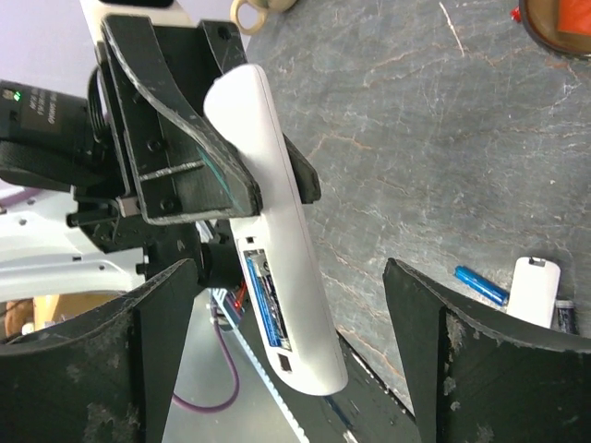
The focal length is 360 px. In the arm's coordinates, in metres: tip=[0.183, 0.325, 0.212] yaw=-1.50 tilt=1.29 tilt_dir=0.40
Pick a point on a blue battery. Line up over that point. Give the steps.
Blue battery: pixel (480, 284)
Going straight down, the gripper lands at: (288, 266)
Offset right in the picture ≈ 0.003 m
Offset up in the picture ≈ 0.001 m
Picture right, in the arm's axes = (cos(yaw), sin(yaw)) = (cos(-1.50), sin(-1.50)) = (0.071, -0.997)
Picture up, in the arm's axes = (-sin(yaw), cos(yaw)) = (0.997, 0.071)
Move = offset right × picture right + offset up × picture up = 0.003 × (0.071, -0.997) + 0.001 × (0.997, 0.071) = (0.001, -0.003) m
New position = tip + move = (0.183, 0.325) + (0.001, -0.003) = (0.184, 0.322) m
Distance to move = √(0.001² + (-0.003)²) = 0.003 m
Lined up before the move (within 0.02 m)? 0.003 < 0.02, so yes
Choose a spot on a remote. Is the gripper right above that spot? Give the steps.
Remote: pixel (277, 231)
Going straight down, the gripper lands at: (288, 266)
Offset right in the picture ≈ 0.005 m (as if seen from straight overhead; perspective puts the point's pixel left of the landing spot)
Offset up in the picture ≈ 0.013 m
Picture right, in the arm's axes = (cos(yaw), sin(yaw)) = (cos(-1.50), sin(-1.50)) = (0.071, -0.997)
Picture up, in the arm's axes = (-sin(yaw), cos(yaw)) = (0.997, 0.071)
Move = offset right × picture right + offset up × picture up = 0.005 × (0.071, -0.997) + 0.013 × (0.997, 0.071) = (0.013, -0.004) m
New position = tip + move = (0.183, 0.325) + (0.013, -0.004) = (0.196, 0.321) m
Distance to move = √(0.013² + (-0.004)²) = 0.014 m
Lined up (within 0.02 m)? 0.014 < 0.02, so yes
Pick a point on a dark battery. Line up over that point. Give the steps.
Dark battery: pixel (565, 317)
Going straight down, the gripper lands at: (288, 266)
Offset right in the picture ≈ 0.053 m
Offset up in the picture ≈ -0.024 m
Picture right, in the arm's axes = (cos(yaw), sin(yaw)) = (cos(-1.50), sin(-1.50)) = (0.071, -0.997)
Picture up, in the arm's axes = (-sin(yaw), cos(yaw)) = (0.997, 0.071)
Move = offset right × picture right + offset up × picture up = 0.053 × (0.071, -0.997) + (-0.024) × (0.997, 0.071) = (-0.020, -0.055) m
New position = tip + move = (0.183, 0.325) + (-0.020, -0.055) = (0.163, 0.270) m
Distance to move = √((-0.020)² + (-0.055)²) = 0.059 m
Lined up before the move (within 0.02 m)? 0.059 ≥ 0.02, so no
